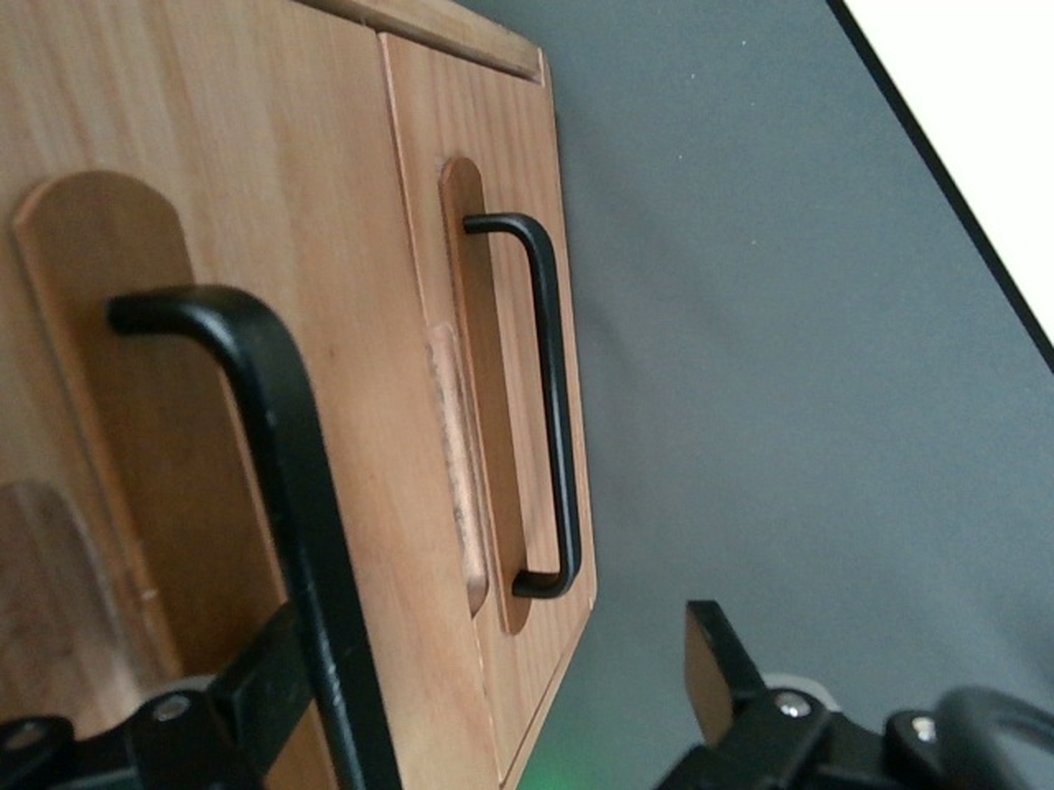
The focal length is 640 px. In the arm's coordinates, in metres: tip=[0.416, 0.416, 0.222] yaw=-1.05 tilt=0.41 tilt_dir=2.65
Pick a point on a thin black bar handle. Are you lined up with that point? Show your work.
Thin black bar handle: pixel (289, 478)
Where the gripper would land: (665, 353)
Error right in the picture ≈ -0.020 m
Error up in the picture ≈ 0.053 m (measured in the arm's xy plane; from this camera angle, the point appears below the landing spot)
Picture right, in the arm's axes = (cos(yaw), sin(yaw)) = (cos(-1.05), sin(-1.05)) = (0.498, -0.867)
Picture up, in the arm's axes = (-sin(yaw), cos(yaw)) = (0.867, 0.498)
Move = error right × picture right + error up × picture up = -0.020 × (0.498, -0.867) + 0.053 × (0.867, 0.498) = (0.036, 0.044) m
Goal = tip + move = (0.416, 0.416) + (0.036, 0.044) = (0.452, 0.460) m
Distance to move = √(0.036² + 0.044²) = 0.057 m
Lined up (within 0.02 m)? 0.057 ≥ 0.02, so no
